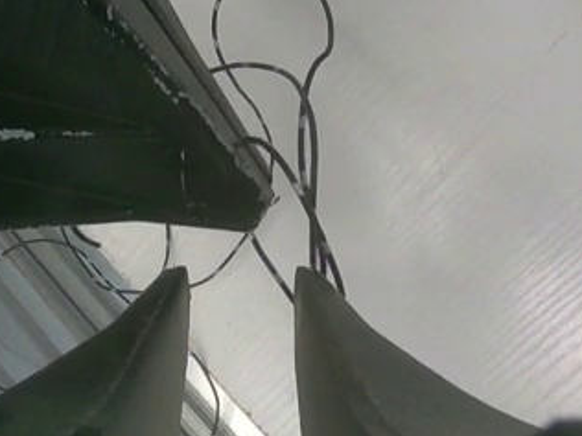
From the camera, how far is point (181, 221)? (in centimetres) 15.3cm.
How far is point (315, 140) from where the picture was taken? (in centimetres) 30.7cm.
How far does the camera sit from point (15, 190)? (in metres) 0.135m.
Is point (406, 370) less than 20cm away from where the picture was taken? Yes.
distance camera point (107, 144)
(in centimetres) 13.7cm.
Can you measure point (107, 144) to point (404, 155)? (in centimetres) 18.1cm.
